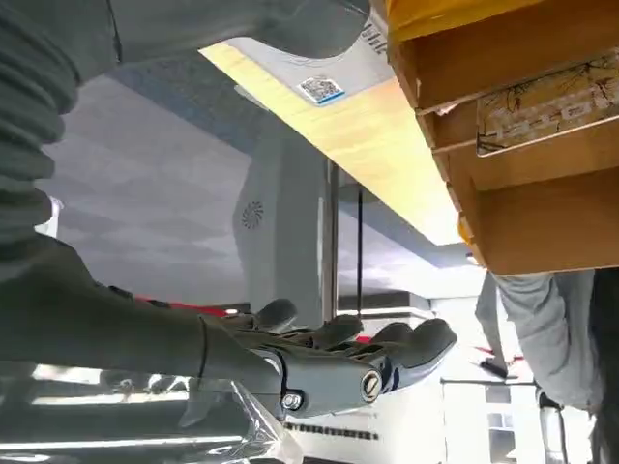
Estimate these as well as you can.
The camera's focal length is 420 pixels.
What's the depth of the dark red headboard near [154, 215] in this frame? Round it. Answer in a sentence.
I can't see the dark red headboard here.

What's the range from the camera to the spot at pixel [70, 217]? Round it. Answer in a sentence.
The z-distance from the camera to the spot at pixel [70, 217] is 2.9 m.

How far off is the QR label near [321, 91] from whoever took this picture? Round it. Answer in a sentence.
The z-distance from the camera to the QR label near [321, 91] is 0.3 m.

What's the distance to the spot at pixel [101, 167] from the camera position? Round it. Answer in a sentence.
The camera is separated from the spot at pixel [101, 167] by 2.2 m.

